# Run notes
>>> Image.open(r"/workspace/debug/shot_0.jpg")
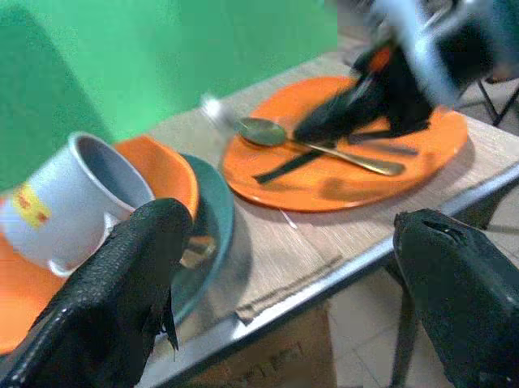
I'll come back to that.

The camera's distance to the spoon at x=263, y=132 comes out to 36.0 cm.
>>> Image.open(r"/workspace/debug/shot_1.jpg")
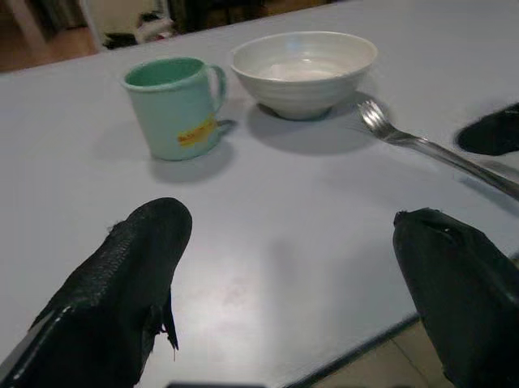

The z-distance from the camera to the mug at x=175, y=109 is 28.9 cm.
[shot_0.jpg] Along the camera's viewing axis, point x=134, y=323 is 6.7 cm out.
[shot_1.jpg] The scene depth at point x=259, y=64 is 38.0 cm.
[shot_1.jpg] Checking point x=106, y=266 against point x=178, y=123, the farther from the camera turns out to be point x=178, y=123.
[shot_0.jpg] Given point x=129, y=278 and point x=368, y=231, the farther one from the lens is point x=368, y=231.
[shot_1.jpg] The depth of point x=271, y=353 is 18.3 cm.
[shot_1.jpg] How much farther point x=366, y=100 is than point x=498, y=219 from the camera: 15.6 cm.
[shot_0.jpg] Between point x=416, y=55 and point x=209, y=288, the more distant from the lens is point x=209, y=288.
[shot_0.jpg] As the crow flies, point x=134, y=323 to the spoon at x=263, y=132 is 31.0 cm.
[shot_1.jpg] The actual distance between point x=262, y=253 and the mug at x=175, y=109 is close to 15.1 cm.
